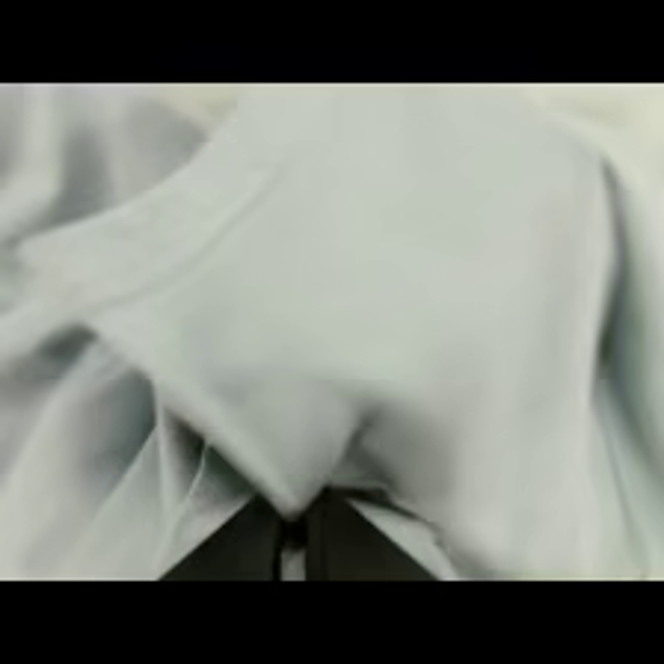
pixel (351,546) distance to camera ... 6 inches
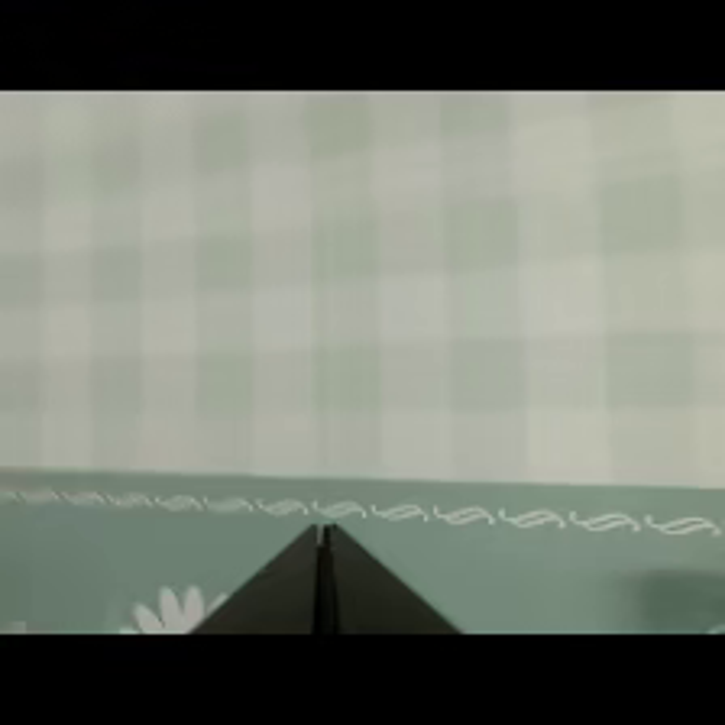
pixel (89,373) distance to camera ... 21 inches
